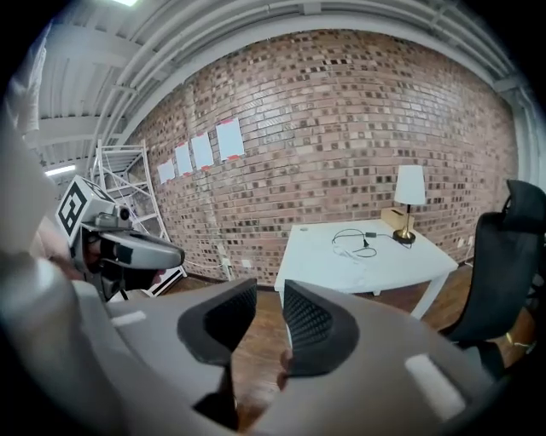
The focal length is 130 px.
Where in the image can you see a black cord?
[365,243]

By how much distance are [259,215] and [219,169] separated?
1.689 feet

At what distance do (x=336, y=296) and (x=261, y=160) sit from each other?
0.940 m

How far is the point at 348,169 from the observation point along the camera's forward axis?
29.75 inches

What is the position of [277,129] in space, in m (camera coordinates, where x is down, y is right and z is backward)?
(-0.597, 0.034, -0.785)

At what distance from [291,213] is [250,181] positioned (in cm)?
39.4

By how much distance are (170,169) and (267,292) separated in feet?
5.570

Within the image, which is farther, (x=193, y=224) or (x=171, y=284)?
(x=171, y=284)

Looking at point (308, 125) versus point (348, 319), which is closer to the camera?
point (348, 319)

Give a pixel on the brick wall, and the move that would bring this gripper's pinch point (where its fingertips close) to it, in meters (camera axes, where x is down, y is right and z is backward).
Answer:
(341, 111), offset (-0.737, 0.457, -0.534)

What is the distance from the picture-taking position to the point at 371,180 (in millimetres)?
731

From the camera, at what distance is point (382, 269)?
1.261 ft

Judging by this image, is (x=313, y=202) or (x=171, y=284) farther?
(x=171, y=284)

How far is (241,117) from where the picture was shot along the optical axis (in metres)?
0.805

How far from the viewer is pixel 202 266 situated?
1.466 m

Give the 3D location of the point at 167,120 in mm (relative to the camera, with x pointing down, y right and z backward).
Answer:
(-1032, -1127, -947)

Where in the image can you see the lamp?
(410, 193)

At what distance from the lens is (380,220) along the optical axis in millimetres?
758

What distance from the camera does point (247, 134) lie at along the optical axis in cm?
84.1

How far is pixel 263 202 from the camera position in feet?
3.228
